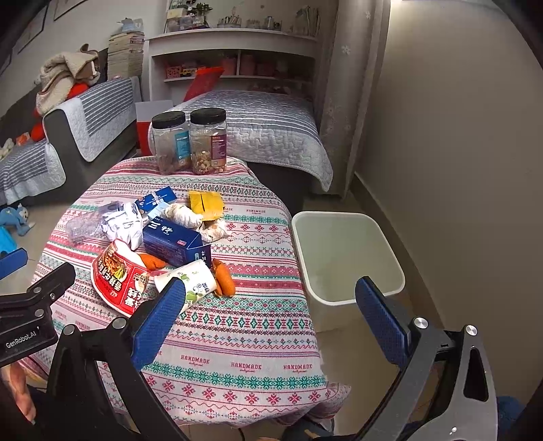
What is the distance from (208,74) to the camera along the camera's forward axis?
0.738 m

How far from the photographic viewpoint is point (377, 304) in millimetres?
82

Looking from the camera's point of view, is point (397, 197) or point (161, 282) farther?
point (397, 197)

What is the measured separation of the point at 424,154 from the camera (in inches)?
21.78

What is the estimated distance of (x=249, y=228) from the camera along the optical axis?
418mm

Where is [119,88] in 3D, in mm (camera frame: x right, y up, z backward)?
(-846, 740, -750)

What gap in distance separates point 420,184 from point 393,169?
0.158 metres

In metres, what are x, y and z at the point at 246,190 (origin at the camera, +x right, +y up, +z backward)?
(-0.060, 0.075, -0.500)

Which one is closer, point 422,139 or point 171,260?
point 171,260

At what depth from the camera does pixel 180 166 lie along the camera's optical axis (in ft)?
1.723

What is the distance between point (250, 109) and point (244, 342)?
0.647 m

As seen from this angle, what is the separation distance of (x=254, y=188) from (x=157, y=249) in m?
0.273

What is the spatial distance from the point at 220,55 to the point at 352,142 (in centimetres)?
101.8

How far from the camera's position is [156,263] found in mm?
315

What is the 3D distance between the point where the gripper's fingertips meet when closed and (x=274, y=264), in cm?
23.5

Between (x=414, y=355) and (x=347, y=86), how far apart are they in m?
0.785

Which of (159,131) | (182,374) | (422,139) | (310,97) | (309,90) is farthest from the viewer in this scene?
(309,90)

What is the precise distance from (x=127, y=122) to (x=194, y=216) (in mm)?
1115

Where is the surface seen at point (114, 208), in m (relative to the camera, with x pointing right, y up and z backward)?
(-0.336, 0.028, -0.355)

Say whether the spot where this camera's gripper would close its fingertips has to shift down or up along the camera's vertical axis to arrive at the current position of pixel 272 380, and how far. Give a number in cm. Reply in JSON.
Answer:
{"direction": "down", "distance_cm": 17.6}

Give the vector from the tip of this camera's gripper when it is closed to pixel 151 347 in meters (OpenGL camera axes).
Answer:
(-0.052, -0.017, 0.064)

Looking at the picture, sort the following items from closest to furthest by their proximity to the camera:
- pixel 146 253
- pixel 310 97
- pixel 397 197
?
pixel 146 253, pixel 397 197, pixel 310 97

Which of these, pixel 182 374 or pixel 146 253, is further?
pixel 146 253

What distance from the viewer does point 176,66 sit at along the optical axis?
0.971 meters

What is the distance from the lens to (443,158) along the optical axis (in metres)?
0.470

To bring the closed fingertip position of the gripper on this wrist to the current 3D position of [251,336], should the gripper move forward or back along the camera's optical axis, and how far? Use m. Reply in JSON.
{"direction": "forward", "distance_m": 0.137}

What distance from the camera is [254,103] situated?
0.680 meters
